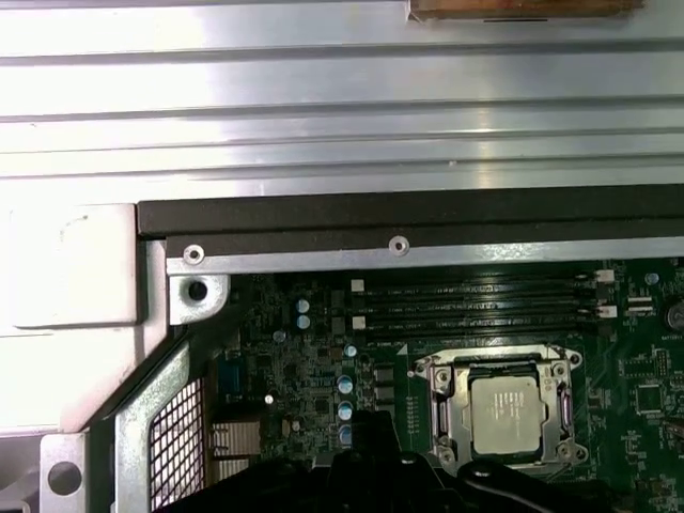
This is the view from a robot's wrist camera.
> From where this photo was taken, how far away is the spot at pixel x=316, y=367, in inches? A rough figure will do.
approx. 10 in
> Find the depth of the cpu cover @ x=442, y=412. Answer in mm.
approx. 244 mm
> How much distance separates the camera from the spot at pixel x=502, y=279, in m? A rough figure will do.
approx. 0.25 m
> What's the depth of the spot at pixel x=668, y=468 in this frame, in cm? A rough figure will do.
approx. 25 cm
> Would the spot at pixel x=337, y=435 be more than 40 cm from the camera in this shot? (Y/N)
N
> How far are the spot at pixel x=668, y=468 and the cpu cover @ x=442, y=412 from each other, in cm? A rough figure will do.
approx. 14 cm
